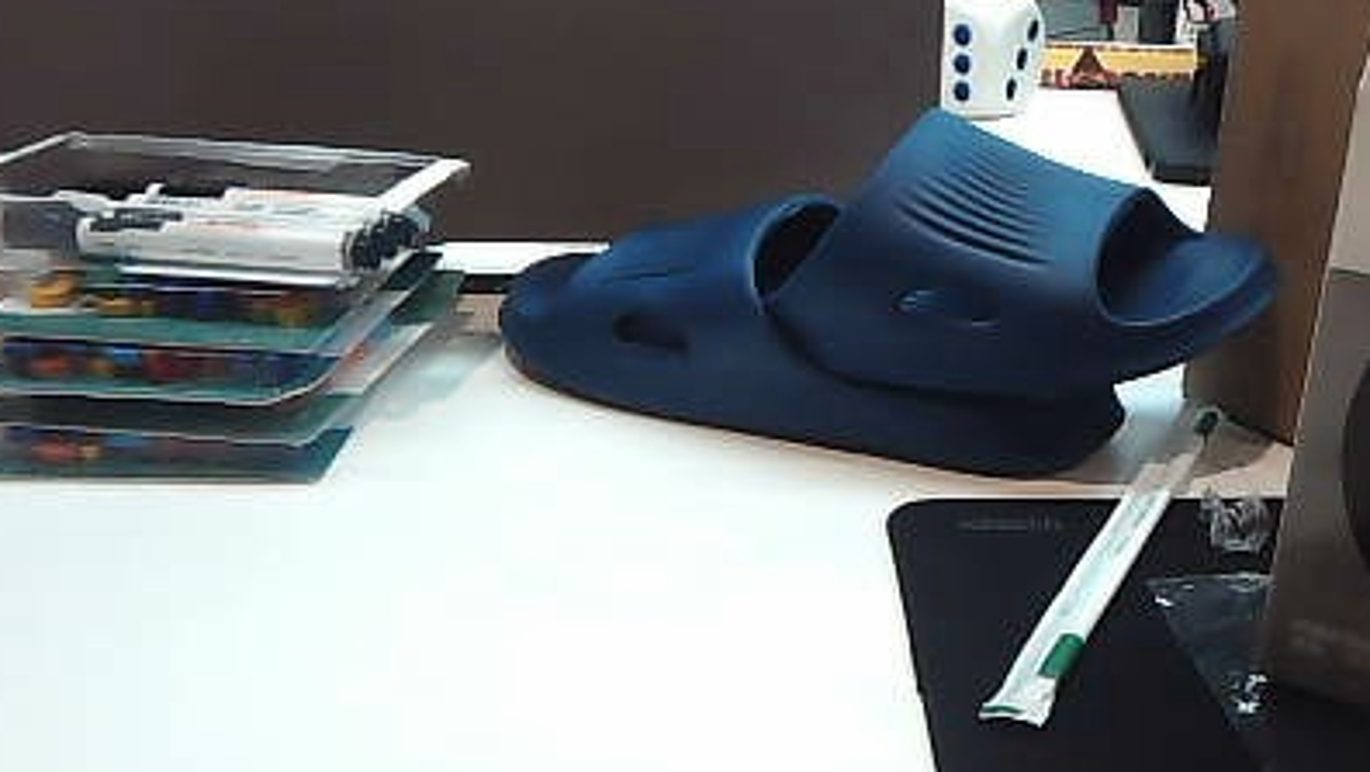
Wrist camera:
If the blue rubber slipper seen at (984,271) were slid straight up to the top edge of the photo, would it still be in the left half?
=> no
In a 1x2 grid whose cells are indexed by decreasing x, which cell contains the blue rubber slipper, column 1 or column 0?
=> column 0
